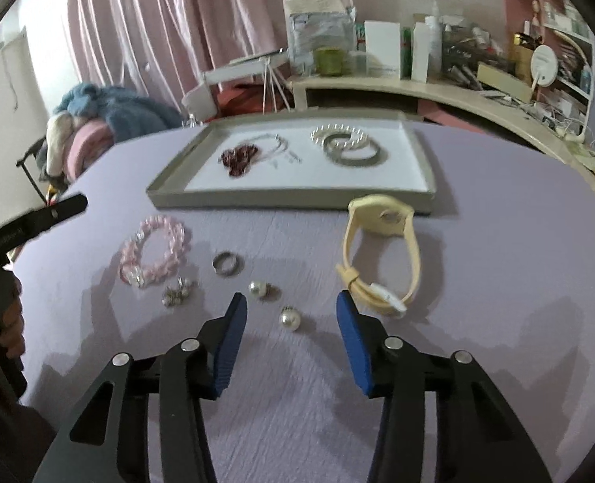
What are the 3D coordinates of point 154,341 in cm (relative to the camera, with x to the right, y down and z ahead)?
(-10.6, 7.6, 14.8)

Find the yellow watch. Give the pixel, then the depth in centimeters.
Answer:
(380,252), 17.5 centimeters

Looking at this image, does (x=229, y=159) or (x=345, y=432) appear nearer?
(x=345, y=432)

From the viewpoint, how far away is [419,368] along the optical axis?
63mm

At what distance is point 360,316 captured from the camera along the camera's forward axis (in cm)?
9.4

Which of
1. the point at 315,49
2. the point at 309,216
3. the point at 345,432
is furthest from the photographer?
the point at 315,49

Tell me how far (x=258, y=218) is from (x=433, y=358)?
0.594 feet

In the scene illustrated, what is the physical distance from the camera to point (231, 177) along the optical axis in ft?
0.88

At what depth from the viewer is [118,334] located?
15.3cm

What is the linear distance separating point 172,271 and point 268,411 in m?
0.14

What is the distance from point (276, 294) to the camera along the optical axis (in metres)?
0.17

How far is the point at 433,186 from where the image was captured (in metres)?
0.17

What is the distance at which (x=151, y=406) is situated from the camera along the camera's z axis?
0.12m

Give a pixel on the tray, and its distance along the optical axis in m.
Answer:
(293,199), 0.205 m

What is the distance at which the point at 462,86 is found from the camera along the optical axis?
0.54 meters

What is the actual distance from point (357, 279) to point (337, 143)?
195 millimetres

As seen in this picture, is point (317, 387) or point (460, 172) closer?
point (317, 387)

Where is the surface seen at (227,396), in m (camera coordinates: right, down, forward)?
(-0.041, 0.094, 0.121)

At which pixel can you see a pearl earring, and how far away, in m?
[290,318], 0.145 m

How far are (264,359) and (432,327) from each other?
10.7 cm
